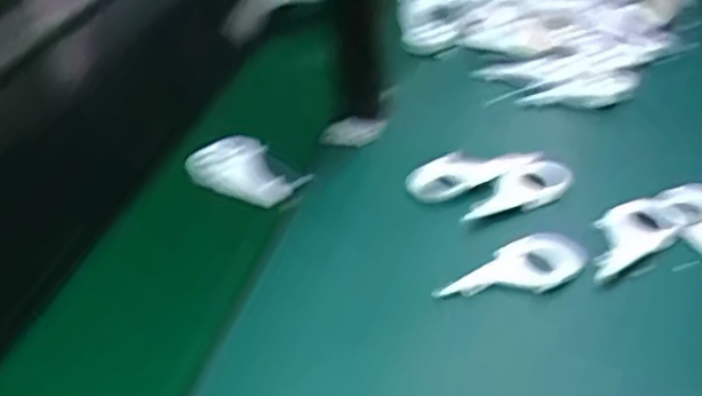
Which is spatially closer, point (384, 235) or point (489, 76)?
point (384, 235)

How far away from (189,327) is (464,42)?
0.397m

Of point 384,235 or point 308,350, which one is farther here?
point 308,350

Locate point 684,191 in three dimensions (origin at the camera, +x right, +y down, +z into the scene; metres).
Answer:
(0.251, -0.005, 0.543)

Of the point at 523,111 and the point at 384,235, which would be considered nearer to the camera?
the point at 384,235

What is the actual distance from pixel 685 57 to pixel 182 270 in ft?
1.803

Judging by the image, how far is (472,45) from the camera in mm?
744

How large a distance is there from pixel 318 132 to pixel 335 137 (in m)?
0.058

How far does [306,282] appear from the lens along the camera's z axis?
634 millimetres

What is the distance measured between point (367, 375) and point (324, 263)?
125 millimetres

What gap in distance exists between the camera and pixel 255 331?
0.684 metres

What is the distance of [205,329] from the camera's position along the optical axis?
0.700 m

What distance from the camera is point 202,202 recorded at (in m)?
0.648

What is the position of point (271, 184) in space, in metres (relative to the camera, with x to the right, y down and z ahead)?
(-0.064, -0.011, 0.577)

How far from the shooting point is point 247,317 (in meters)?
0.682

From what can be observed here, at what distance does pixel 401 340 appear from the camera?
0.631m

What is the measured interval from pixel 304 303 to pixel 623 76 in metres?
0.370

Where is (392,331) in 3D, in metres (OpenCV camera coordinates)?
(0.036, 0.116, 0.625)

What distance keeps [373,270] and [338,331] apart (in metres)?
0.087

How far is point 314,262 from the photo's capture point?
61.7cm

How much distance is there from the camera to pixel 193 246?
66.9 centimetres
